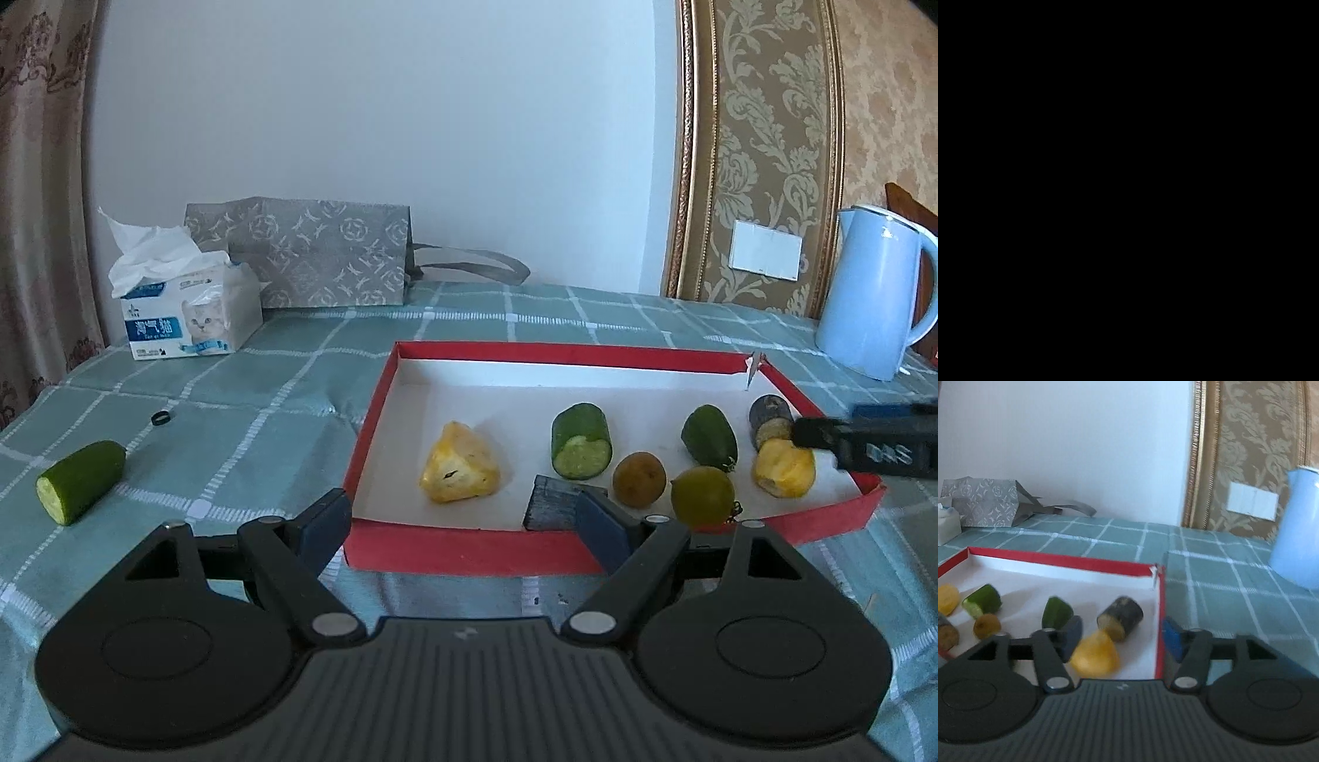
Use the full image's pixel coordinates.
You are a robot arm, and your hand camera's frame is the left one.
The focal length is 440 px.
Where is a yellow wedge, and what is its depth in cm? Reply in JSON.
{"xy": [461, 473], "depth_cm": 20.8}
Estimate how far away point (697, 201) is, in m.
0.611
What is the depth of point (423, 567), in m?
0.176
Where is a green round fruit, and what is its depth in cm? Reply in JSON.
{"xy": [703, 497], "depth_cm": 19.0}
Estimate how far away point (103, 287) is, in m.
0.778
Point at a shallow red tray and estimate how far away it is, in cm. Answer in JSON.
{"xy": [469, 551], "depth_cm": 16.8}
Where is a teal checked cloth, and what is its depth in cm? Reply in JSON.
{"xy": [295, 375], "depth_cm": 34.5}
